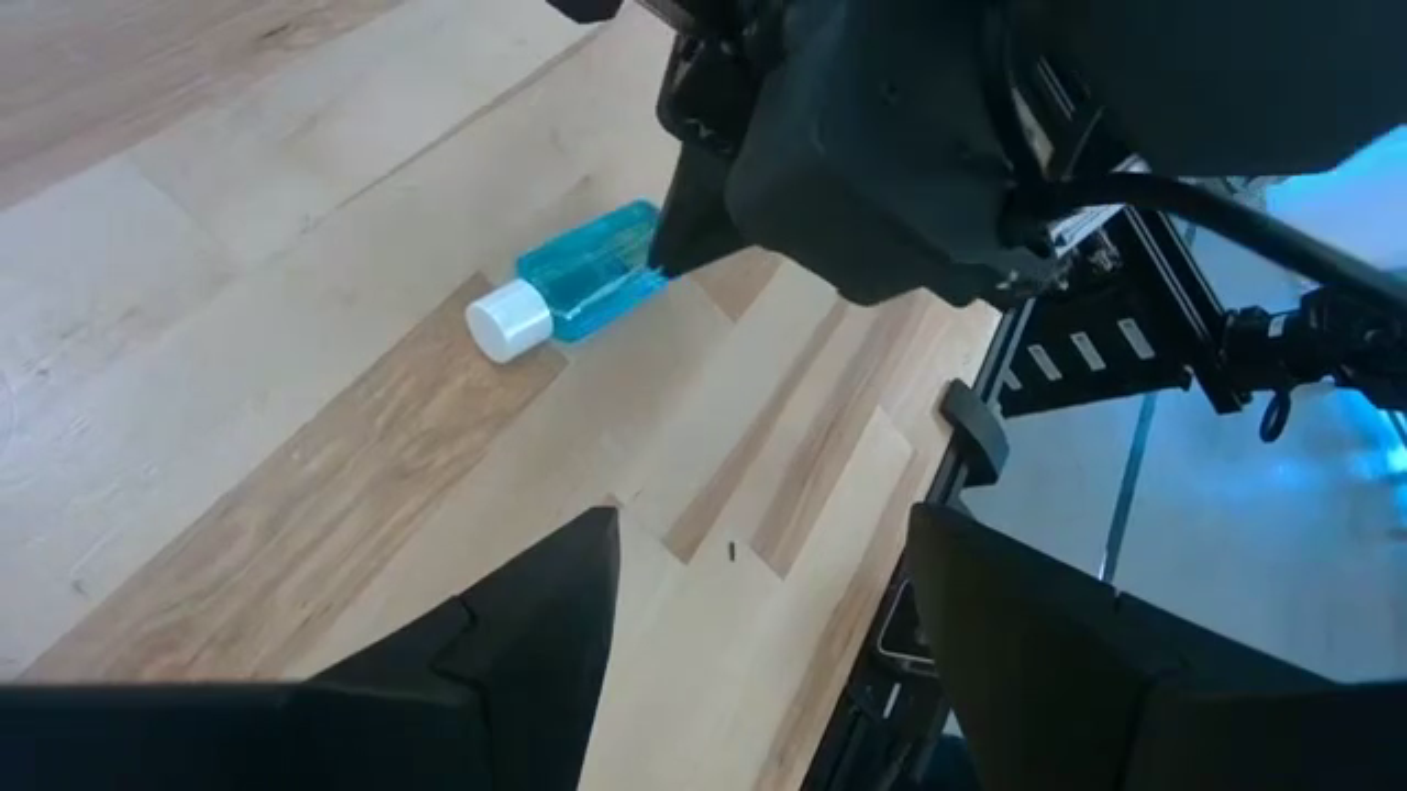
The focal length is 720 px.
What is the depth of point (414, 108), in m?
0.252
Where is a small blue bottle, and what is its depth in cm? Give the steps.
Position in the image: (583, 282)
Edges: (549, 243), (593, 329)
Apparent size = √((593 - 549)² + (329 - 243)²) = 97 px
True size ≈ 3.4 cm
Distance = focal length · true size / apparent size = 720 · 3.4 / 97 = 25.2 cm
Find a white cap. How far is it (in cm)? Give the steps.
Position in the image: (506, 317)
Edges: (476, 339), (543, 302)
Apparent size = √((543 - 476)² + (339 - 302)²) = 77 px
True size ≈ 2.7 cm
Distance = focal length · true size / apparent size = 720 · 2.7 / 77 = 25.2 cm
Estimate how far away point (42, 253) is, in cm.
18.4
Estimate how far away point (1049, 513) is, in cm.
204.1
